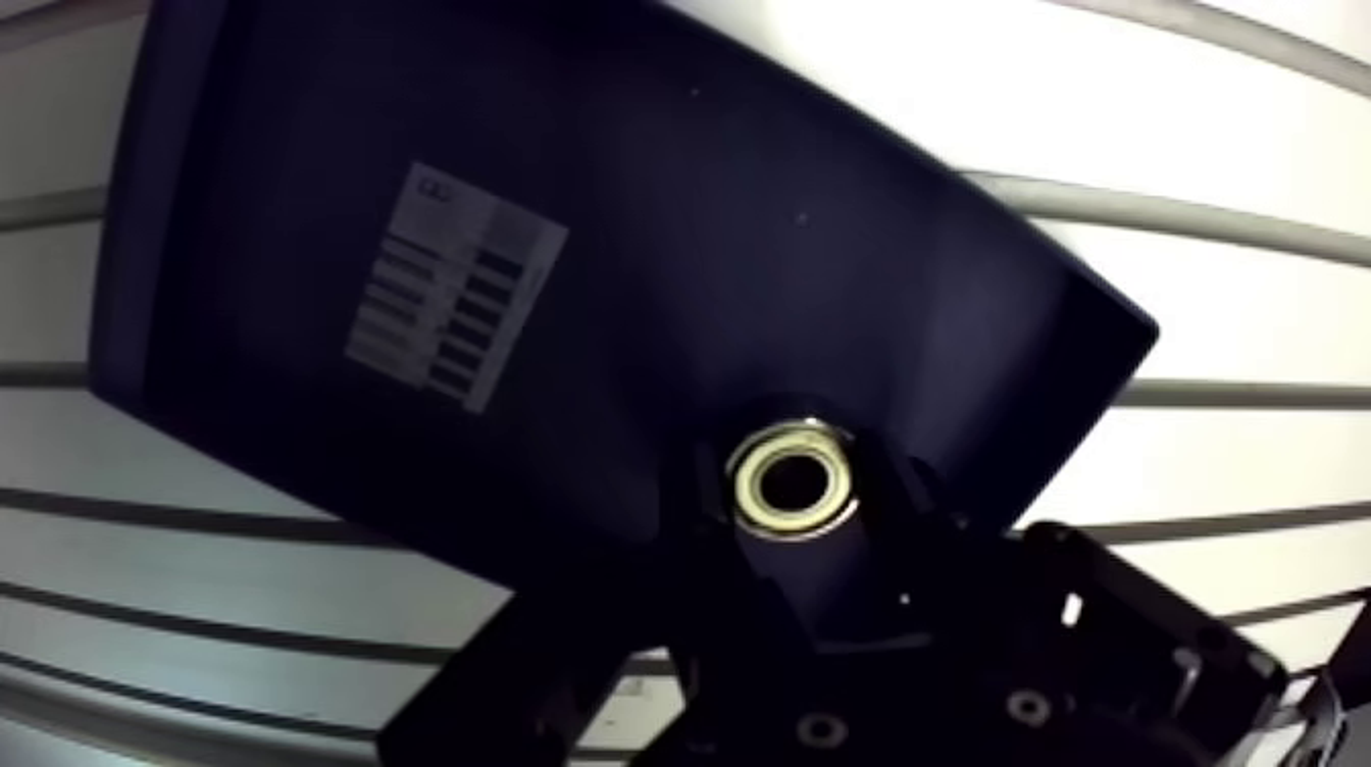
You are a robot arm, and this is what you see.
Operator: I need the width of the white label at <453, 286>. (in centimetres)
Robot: Roughly 3.6 centimetres.
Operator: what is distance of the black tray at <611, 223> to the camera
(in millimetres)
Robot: About 158 millimetres.
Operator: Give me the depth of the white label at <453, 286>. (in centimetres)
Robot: Estimated at 16.4 centimetres.
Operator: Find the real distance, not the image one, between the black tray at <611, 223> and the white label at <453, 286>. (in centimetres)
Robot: I get 3.7 centimetres.
